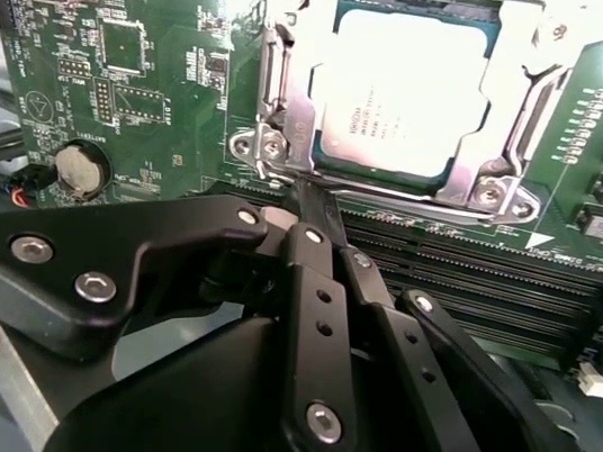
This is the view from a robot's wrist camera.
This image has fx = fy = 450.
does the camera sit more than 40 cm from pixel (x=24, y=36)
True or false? False.
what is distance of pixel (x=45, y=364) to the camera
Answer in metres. Approximately 0.066 m.
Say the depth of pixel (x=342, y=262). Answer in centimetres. Approximately 12.2 cm.
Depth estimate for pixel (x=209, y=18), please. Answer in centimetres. Approximately 13.8 cm.
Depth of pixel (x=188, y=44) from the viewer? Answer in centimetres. Approximately 14.4 cm.
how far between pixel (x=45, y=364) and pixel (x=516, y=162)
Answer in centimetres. Approximately 13.0 cm.
